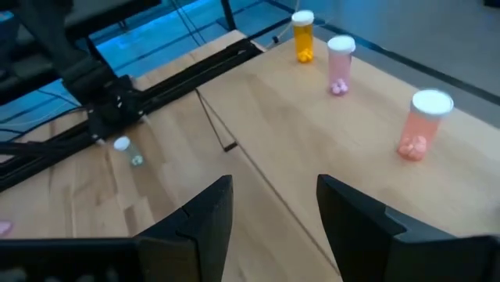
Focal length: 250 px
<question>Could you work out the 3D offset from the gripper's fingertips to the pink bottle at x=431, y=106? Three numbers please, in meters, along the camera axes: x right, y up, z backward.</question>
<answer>(0.120, 0.045, -0.076)</answer>
